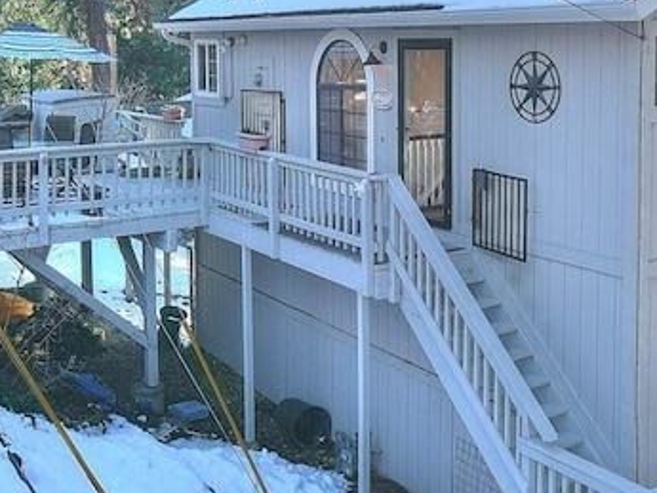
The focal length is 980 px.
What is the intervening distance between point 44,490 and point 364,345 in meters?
3.34

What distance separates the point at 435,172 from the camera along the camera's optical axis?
10460 mm

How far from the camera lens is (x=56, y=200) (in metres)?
11.5

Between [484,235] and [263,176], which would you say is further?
[263,176]

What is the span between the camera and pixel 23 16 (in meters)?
27.9

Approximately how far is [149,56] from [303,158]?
2135cm

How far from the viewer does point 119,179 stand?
12.2m

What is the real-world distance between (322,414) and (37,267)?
392cm

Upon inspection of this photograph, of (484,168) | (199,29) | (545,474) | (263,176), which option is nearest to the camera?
(545,474)

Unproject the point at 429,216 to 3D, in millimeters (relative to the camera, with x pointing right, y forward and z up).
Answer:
(1082, 10399, 327)

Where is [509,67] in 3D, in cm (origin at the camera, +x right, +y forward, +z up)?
(169, 899, 167)

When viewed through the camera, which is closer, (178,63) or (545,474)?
(545,474)

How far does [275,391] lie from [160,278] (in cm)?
927

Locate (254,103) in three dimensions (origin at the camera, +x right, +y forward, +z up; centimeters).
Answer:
(-100, 1326, 193)

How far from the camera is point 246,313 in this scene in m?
12.2

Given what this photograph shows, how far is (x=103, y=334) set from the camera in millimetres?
16322

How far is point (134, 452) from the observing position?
10.6 meters

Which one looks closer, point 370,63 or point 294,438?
point 370,63

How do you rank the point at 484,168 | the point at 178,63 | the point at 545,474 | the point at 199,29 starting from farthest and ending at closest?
the point at 178,63
the point at 199,29
the point at 484,168
the point at 545,474

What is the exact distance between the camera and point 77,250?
26.0 meters

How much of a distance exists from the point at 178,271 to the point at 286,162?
14129mm

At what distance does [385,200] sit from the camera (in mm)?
9304

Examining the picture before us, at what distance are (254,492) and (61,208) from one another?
12.9 feet
